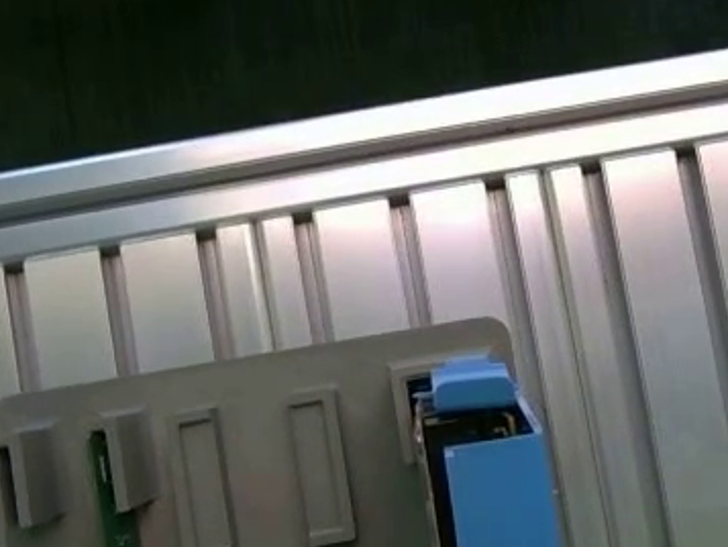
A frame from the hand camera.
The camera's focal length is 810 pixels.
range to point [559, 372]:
31.7 centimeters.
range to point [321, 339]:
32.8 centimeters.
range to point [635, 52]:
112.9 centimeters.
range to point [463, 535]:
15.8 centimeters.
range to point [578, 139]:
32.7 centimeters.
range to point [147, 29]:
118.7 centimeters.
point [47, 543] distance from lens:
31.9 centimeters.
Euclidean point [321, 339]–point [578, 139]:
13.3 centimeters.
